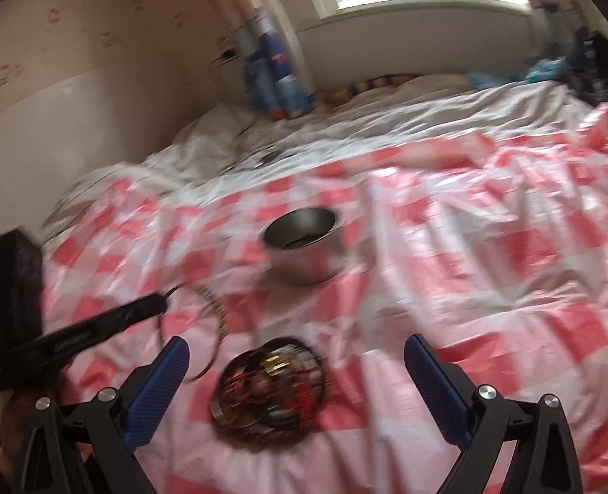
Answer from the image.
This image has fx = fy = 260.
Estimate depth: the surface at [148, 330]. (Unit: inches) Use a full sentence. The surface at [148, 330] appears at a camera distance of 11.6 in.
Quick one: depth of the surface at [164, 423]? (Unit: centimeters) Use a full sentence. Along the camera's viewing axis, the surface at [164, 423] is 17.1 cm out.
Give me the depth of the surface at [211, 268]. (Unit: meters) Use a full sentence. The z-distance from the camera to the surface at [211, 268] is 0.375 m.
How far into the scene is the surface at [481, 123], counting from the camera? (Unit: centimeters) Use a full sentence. The surface at [481, 123] is at a depth of 49.3 cm.
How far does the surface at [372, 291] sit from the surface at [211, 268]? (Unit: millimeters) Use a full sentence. In the real scene, the surface at [211, 268] and the surface at [372, 291] are separated by 250 mm, point to point.
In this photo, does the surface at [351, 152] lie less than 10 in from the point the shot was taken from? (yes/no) no
